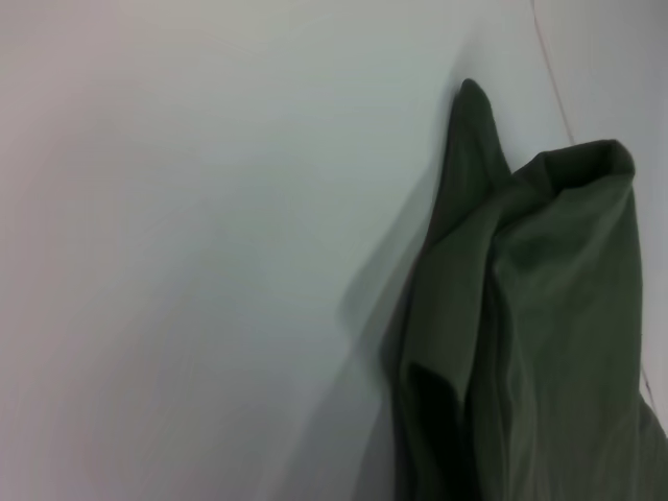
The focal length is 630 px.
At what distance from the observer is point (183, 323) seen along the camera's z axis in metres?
0.130

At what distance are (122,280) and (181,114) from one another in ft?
0.125

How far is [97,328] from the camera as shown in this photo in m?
0.114

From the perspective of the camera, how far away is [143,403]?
4.76 inches

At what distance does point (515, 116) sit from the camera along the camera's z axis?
1.026 feet

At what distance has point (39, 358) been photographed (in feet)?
0.344

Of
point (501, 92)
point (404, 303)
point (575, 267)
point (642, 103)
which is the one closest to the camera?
point (404, 303)

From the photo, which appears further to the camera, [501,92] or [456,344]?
[501,92]

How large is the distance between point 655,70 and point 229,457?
0.725m

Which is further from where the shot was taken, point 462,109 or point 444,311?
point 462,109

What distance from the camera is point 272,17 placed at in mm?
162

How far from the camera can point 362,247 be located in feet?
0.623

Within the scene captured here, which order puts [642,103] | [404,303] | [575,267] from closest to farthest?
[404,303] < [575,267] < [642,103]

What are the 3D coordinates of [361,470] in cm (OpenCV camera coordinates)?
(1.0, 6.1, 18.1)

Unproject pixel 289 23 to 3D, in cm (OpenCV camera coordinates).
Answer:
(-1.0, -6.1, 16.8)

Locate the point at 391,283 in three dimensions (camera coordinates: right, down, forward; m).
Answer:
(0.021, 0.009, 0.203)

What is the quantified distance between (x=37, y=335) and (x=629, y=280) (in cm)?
23.8

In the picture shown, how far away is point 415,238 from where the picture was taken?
22.0cm

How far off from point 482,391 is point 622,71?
448 millimetres

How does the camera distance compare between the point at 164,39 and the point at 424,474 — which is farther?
the point at 424,474

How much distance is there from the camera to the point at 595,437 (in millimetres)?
278

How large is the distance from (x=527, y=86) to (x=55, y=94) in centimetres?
27.5

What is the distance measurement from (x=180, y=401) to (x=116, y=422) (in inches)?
0.60
